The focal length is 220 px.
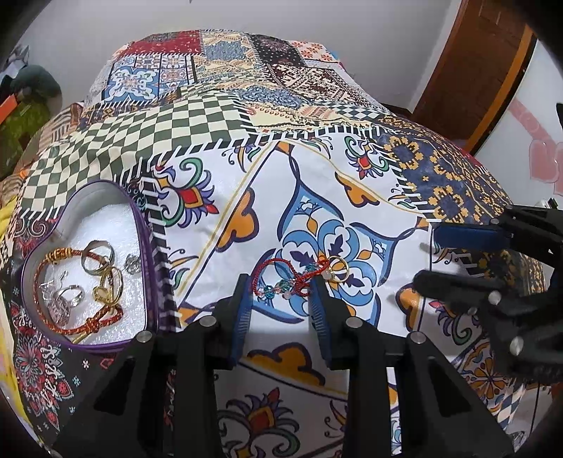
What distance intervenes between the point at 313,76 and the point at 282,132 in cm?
45.5

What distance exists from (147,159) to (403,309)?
0.665ft

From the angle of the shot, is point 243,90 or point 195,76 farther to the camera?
point 195,76

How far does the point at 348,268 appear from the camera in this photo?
0.136 m

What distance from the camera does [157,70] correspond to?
33.7 cm

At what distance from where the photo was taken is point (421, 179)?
0.167m

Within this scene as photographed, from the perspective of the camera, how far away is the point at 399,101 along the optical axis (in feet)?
5.495

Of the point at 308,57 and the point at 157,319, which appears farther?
the point at 308,57

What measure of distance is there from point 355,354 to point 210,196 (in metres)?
0.114

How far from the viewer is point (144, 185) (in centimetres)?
12.6

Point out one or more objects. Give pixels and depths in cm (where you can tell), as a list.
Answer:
- patchwork-print bedspread [316,197]: 14.4 cm
- heart-shaped jewelry box [42,254]

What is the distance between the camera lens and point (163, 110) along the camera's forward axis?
163 mm

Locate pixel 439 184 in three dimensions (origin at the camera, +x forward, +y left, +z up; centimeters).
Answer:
(15.8, -14.5, 3.9)

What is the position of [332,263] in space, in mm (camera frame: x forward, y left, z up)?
(135, -32, -24)

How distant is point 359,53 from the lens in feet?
3.855

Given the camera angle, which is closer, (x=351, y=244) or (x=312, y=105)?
(x=351, y=244)

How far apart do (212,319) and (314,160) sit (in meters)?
0.123

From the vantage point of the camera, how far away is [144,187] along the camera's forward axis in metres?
0.126
